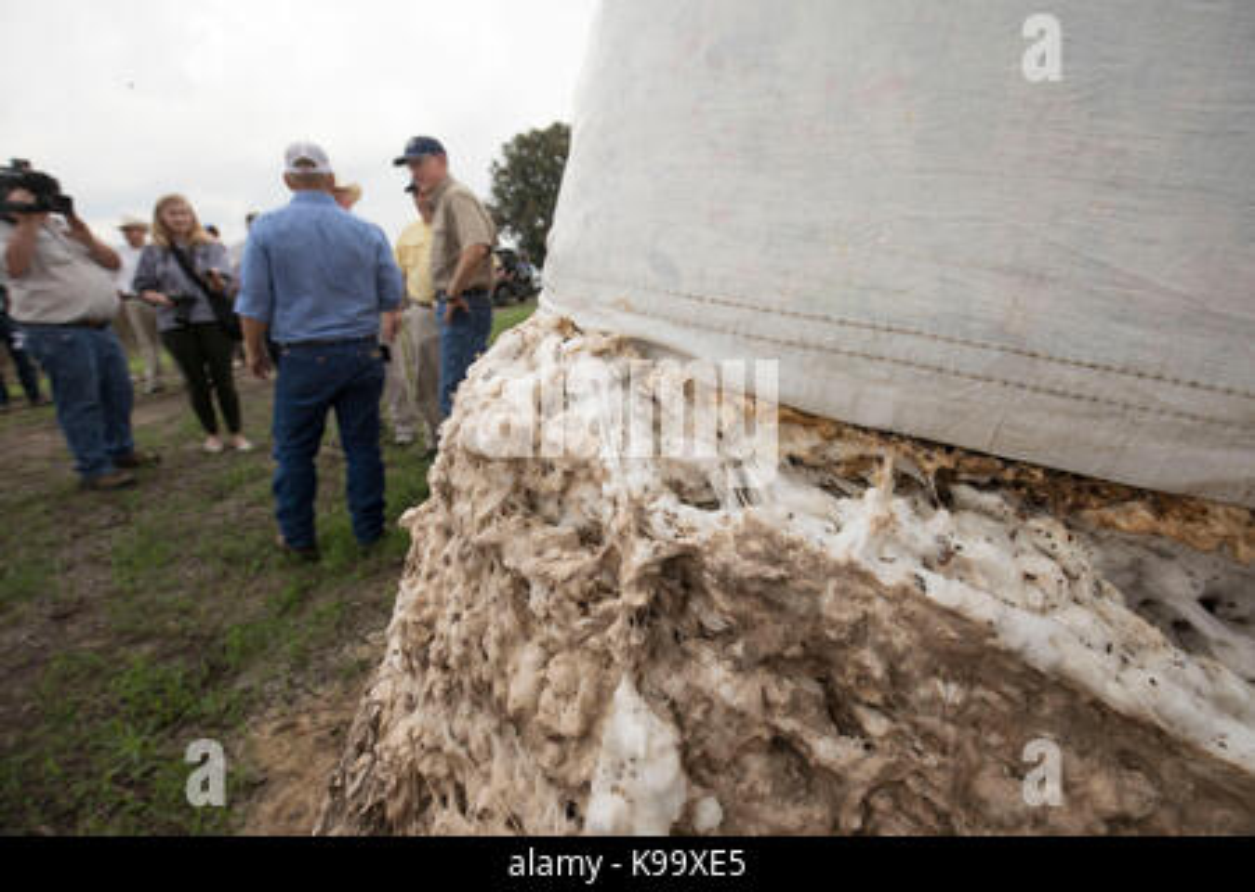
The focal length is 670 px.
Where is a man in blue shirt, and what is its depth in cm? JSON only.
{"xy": [319, 344], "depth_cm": 290.0}
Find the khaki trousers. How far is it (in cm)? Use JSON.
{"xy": [416, 374], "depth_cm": 437.9}
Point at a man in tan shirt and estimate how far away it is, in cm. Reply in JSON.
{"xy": [455, 263], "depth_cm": 355.2}
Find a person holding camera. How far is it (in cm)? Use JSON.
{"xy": [193, 313], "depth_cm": 420.2}
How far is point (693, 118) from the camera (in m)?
1.48
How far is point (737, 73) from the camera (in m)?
1.43
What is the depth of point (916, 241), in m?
1.36
